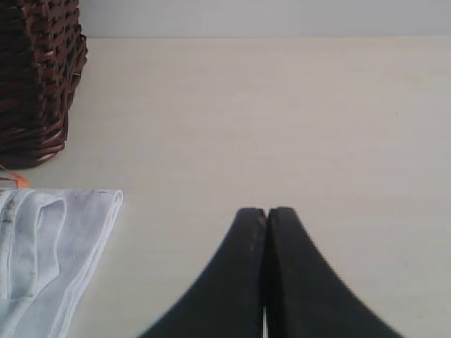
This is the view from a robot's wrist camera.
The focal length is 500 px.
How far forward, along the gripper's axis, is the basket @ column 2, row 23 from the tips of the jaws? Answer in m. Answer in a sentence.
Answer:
The axial distance from the jaws to the basket @ column 2, row 23 is 0.270 meters.
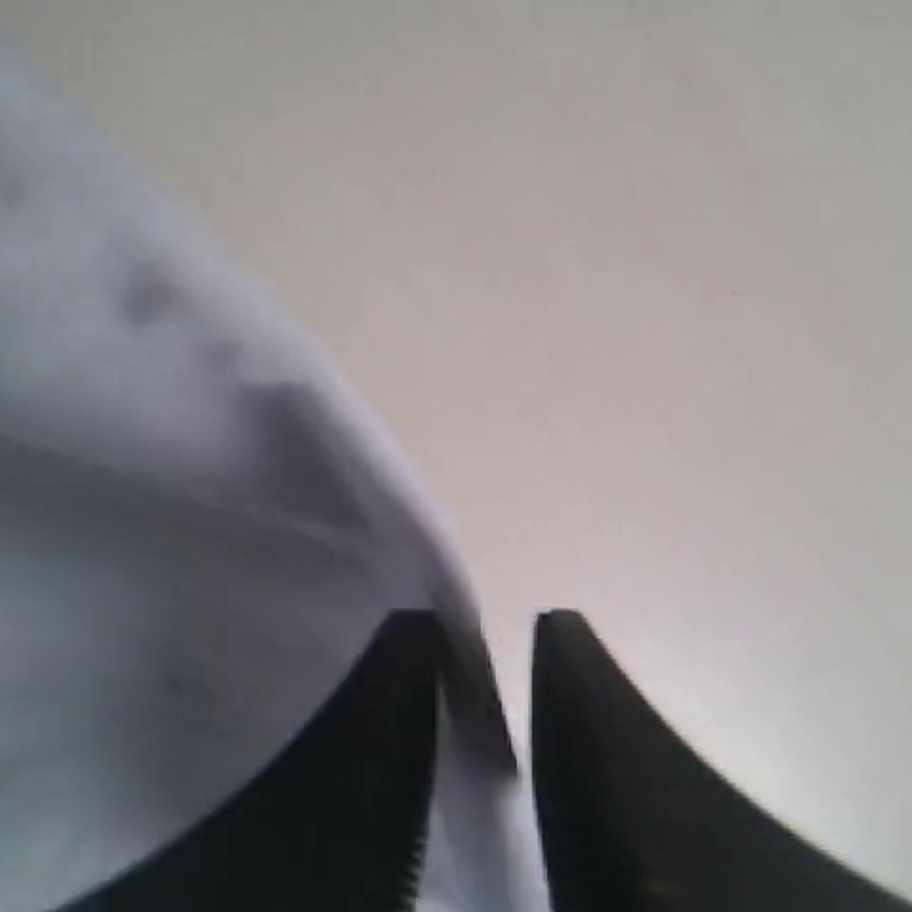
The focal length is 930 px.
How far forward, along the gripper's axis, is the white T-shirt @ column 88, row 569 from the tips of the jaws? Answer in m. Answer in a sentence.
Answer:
The axial distance from the jaws to the white T-shirt @ column 88, row 569 is 0.043 meters.
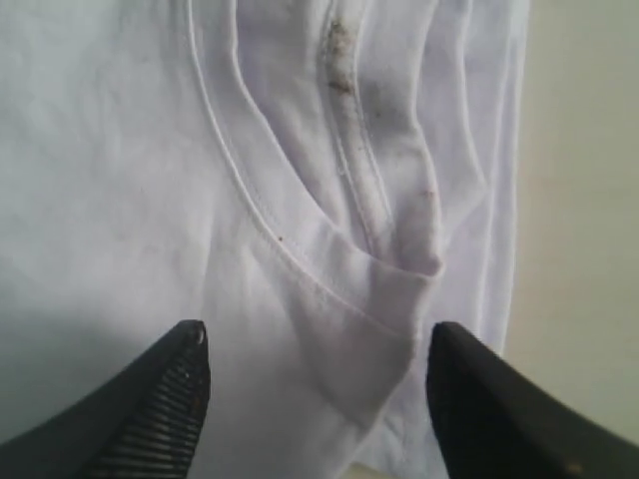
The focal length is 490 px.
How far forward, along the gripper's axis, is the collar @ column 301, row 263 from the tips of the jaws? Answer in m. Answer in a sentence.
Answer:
The axial distance from the jaws to the collar @ column 301, row 263 is 0.043 meters.
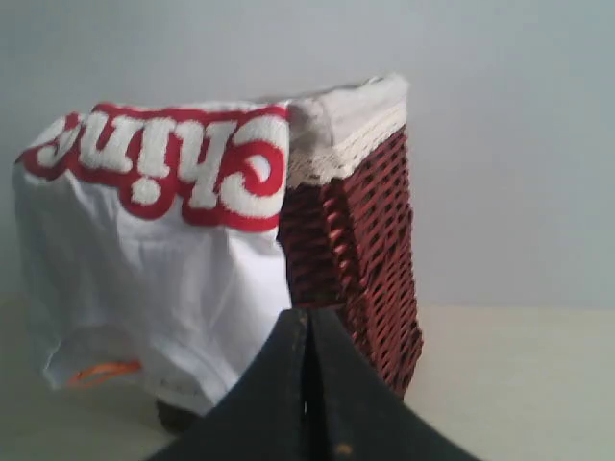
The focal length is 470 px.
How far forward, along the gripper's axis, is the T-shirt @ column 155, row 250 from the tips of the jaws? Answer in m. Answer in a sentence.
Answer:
The axial distance from the jaws to the T-shirt @ column 155, row 250 is 0.197 meters.
